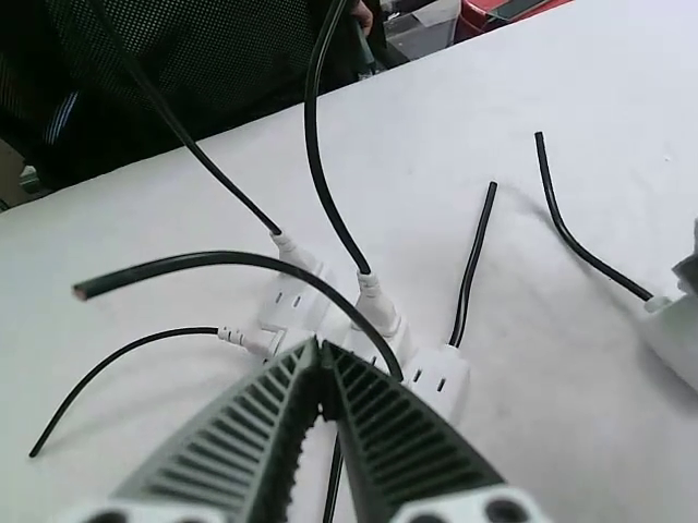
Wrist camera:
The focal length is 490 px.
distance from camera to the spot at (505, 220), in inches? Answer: About 10.3 inches.
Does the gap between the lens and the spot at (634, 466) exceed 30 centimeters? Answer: Nope.
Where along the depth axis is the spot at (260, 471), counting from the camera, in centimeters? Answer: About 8.7 centimeters.
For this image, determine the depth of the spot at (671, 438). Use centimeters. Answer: About 18.9 centimeters.
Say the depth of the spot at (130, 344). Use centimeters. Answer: About 25.5 centimeters.
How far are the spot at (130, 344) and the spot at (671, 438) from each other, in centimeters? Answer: About 24.4 centimeters.
